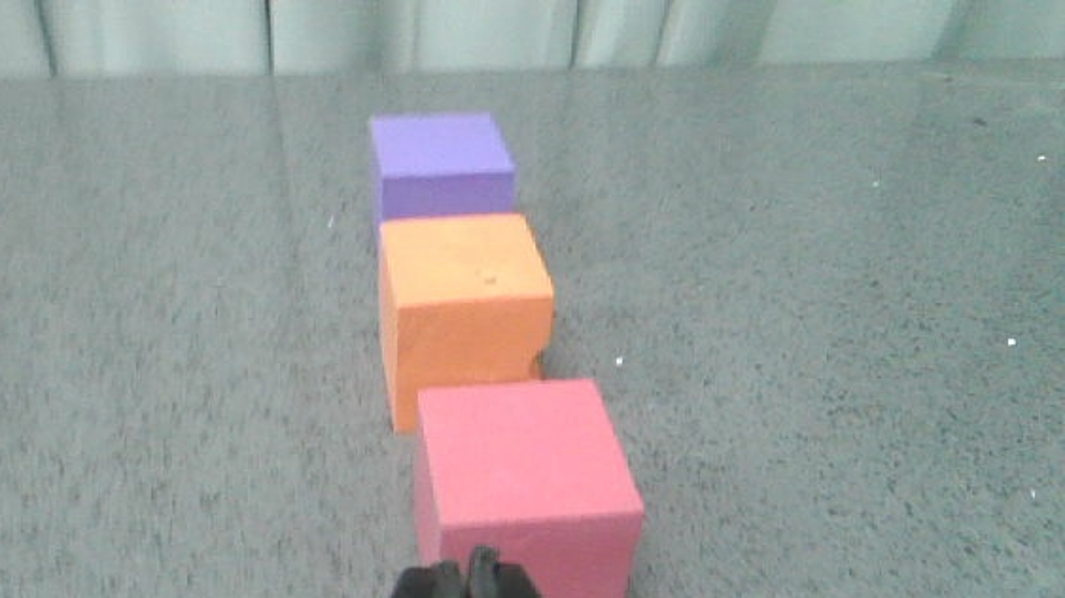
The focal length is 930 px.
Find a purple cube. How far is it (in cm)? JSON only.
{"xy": [436, 161], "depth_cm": 42.3}
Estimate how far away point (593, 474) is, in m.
0.274
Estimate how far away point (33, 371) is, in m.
0.394
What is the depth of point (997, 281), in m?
0.475
